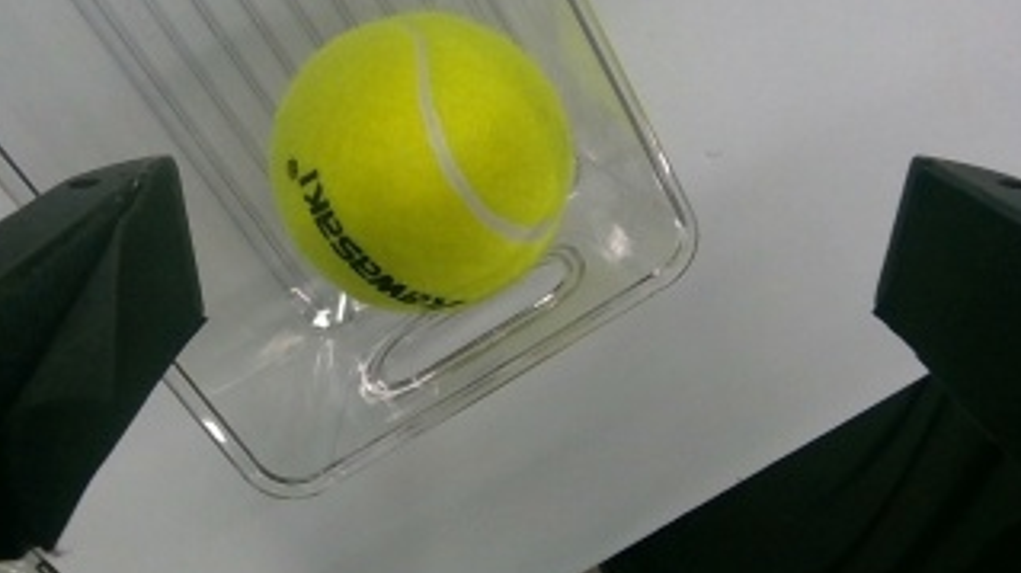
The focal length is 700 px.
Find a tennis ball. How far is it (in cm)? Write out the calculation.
Position in the image: (420, 152)
Opposite edges: (270, 161), (571, 161)
Apparent size = 571 - 270 = 301 px
Actual size ~ 6.0 cm
Depth = focal length * actual size / apparent size = 700 * 6.0 / 301 = 14.0 cm
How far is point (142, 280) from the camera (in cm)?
7.7
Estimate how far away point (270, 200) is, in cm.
19.0
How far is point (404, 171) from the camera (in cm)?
12.9
